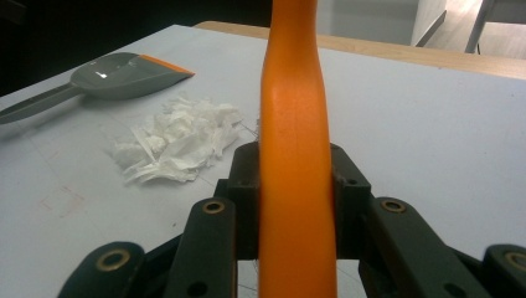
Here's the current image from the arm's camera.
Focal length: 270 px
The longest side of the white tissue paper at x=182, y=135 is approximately one hundred thirty-four millimetres.
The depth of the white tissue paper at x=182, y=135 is two hundred seventy-three millimetres.
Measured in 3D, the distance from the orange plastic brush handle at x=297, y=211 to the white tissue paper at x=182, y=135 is two hundred nineteen millimetres.
